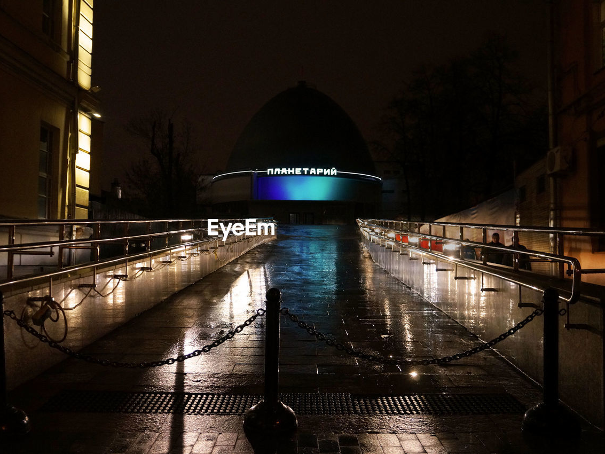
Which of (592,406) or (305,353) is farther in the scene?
(305,353)

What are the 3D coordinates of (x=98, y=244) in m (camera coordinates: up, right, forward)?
(-0.27, -3.07, 7.60)

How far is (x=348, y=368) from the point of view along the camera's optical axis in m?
5.68

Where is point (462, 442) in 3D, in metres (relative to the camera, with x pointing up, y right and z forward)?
(-1.63, 1.21, 3.87)

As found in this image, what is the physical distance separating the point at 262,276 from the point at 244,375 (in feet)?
26.3

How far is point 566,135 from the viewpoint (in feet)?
44.6

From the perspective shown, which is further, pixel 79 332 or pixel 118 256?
pixel 118 256

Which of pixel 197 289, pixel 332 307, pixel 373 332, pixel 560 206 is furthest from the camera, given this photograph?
pixel 560 206

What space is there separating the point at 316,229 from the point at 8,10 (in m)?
28.9

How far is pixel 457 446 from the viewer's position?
3.79 metres

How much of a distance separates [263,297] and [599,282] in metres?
7.13

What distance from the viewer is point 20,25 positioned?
1050cm

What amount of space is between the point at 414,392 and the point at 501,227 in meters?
2.84

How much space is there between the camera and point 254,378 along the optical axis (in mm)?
5266

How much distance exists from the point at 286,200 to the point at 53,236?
5197 centimetres

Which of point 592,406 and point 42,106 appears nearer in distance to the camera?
point 592,406

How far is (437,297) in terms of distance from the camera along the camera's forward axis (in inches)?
359

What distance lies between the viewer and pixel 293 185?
63.2m

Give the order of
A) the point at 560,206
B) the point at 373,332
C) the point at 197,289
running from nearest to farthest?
the point at 373,332
the point at 197,289
the point at 560,206

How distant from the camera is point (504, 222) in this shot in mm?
19371

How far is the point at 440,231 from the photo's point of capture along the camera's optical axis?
2170 centimetres

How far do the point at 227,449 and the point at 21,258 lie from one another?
8.32 metres

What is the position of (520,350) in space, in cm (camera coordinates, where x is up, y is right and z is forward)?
(-134, 237, 558)
